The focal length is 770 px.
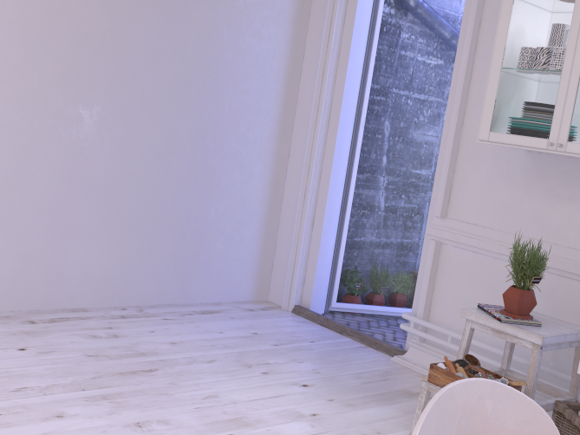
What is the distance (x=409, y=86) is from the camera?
4.94 meters

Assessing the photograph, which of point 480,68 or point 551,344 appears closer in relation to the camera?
point 551,344

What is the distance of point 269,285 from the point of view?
203 inches

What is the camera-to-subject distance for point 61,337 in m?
3.78

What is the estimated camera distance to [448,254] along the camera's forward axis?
4.00 meters

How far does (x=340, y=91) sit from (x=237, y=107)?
25.1 inches

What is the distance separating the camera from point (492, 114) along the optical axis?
3346 mm

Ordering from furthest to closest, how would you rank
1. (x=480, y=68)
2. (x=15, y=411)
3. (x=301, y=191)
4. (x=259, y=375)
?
(x=301, y=191), (x=480, y=68), (x=259, y=375), (x=15, y=411)

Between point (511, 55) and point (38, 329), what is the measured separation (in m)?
2.59

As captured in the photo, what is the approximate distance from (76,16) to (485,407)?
341cm

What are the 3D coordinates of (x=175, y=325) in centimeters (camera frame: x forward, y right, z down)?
(427, -63, 60)

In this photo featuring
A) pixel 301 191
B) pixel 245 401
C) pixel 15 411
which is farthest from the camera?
pixel 301 191

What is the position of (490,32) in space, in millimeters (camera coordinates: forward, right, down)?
(3852, 1010, -933)

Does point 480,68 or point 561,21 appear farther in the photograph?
point 480,68

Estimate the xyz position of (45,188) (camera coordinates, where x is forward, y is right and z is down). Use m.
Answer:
(4.08, -1.27, -0.15)

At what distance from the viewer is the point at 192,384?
3.39m

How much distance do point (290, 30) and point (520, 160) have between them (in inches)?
73.2

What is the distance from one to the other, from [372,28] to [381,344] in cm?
197

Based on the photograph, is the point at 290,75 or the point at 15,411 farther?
the point at 290,75

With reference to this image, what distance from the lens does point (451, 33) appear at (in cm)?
495

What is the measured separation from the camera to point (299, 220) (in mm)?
4902

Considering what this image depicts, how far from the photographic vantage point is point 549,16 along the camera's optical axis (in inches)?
124

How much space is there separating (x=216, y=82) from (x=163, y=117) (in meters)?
0.41
